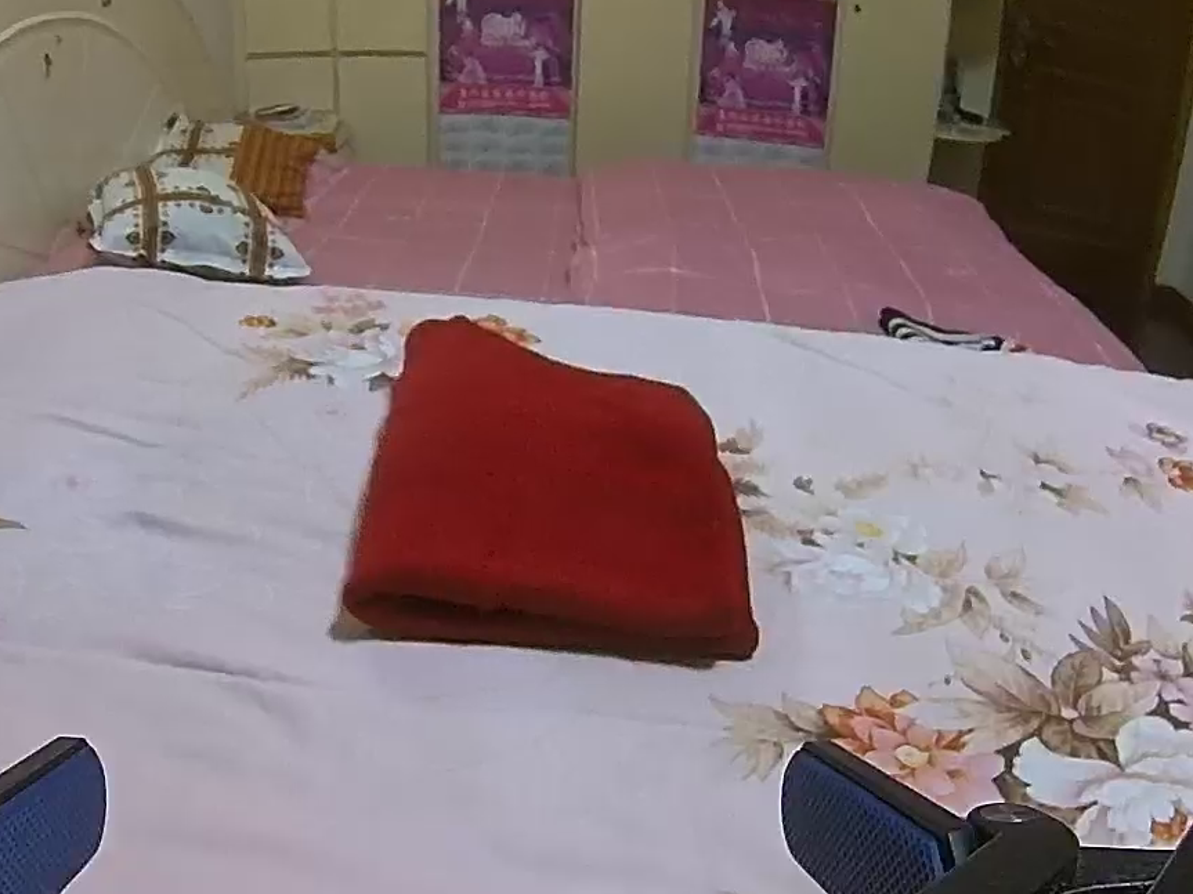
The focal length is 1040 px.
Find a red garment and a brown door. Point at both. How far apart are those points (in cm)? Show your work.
Red garment: at (552, 507), depth ≈ 59.2 cm
Brown door: at (1098, 17), depth ≈ 283.7 cm
Offset in the image plane ≈ 281.6 cm
Depth offset = 283.7 - 59.2 = 224.5 cm
Distance = sqrt(offset in the image plane^2 + depth offset^2) = sqrt(281.6^2 + 224.5^2) = 360.1 cm
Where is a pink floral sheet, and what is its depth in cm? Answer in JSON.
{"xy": [116, 514], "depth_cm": 64.4}
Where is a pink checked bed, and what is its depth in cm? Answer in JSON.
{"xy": [655, 238], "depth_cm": 182.4}
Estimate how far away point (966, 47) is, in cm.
298.9
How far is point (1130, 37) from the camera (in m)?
2.845
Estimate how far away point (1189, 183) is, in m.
3.075
